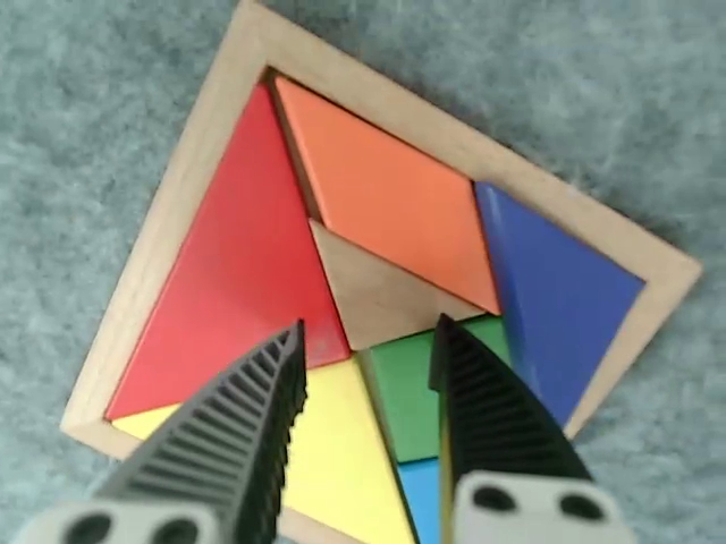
Query: What's the 3D distance the spot at 79,271 to the dark blue triangle at pixel 556,295? Measure in centimeters. Tell me briefly.
Result: Roughly 10.8 cm in a straight line.
Query: How far is it from the red triangle at pixel 233,272 over to the spot at 75,109? Measure in centimeters. Tell me briefly.
Result: Just about 4.7 cm.
Query: Calculate the distance from the spot at 49,130 to the spot at 689,453. Measure in centimeters. Tell me briefly.
Result: Somewhere around 17.4 cm.
Query: Checking: how far is the spot at 49,130 from my camera right now? Measure in centimeters. Tell me briefly.
Result: Estimated at 11.1 cm.
